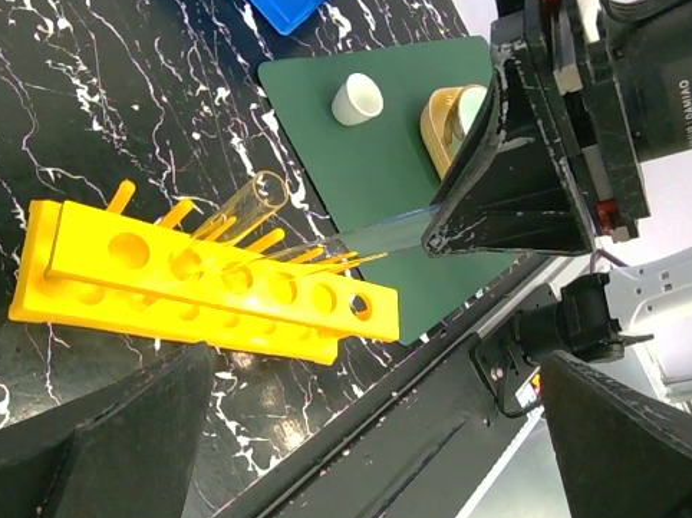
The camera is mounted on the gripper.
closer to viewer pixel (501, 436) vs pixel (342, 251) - Pixel (342, 251)
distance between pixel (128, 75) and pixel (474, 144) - 31.4 cm
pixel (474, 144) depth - 24.7 cm
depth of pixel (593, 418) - 10.8 cm
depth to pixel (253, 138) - 50.4 cm
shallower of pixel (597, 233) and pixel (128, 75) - Pixel (597, 233)
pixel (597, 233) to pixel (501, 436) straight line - 40.6 cm
